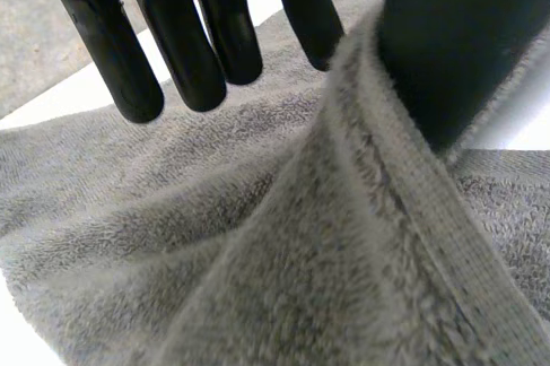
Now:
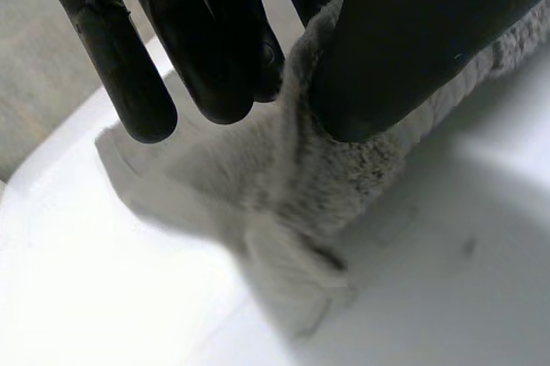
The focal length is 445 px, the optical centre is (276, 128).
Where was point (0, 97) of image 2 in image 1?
out of view
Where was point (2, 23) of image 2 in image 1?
out of view
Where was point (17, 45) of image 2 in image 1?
out of view
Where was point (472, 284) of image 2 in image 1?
out of view
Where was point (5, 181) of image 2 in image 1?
out of view
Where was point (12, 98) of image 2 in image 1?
out of view
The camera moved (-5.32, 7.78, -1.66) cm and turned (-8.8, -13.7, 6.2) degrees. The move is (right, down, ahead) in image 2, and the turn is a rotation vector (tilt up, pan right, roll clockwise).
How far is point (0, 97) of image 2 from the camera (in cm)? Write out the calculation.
In image 1: out of view, so can't triangulate
Depth ≈ 60.0 cm
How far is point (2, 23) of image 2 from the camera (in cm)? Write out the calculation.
In image 1: out of view, so can't triangulate
Depth ≈ 57.3 cm
